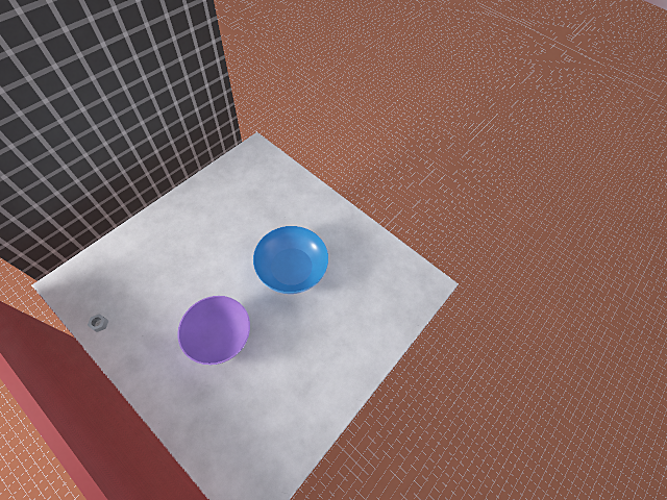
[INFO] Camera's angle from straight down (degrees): 29 degrees
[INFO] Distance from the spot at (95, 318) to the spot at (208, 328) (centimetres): 24.7 centimeters
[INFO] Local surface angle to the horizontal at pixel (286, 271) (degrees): 0 degrees
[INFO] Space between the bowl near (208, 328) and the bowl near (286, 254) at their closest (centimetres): 7.0 centimeters
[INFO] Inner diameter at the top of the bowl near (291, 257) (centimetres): 17.5 centimeters
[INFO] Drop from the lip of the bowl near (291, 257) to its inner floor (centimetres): 4.7 centimeters
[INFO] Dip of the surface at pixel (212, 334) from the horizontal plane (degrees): 1 degree
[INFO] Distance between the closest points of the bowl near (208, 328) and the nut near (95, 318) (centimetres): 18.2 centimeters
